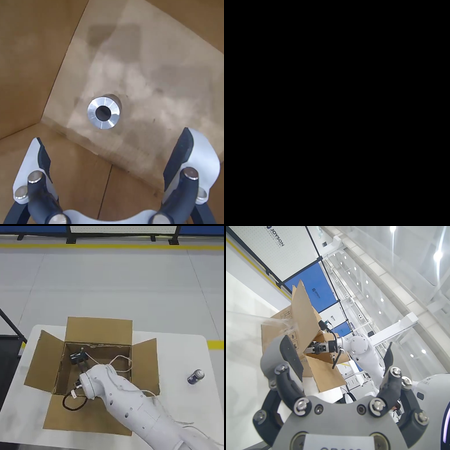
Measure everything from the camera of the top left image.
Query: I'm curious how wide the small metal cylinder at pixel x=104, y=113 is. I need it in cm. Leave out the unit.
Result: 4.1
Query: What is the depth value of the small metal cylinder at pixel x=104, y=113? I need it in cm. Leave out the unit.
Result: 17.4
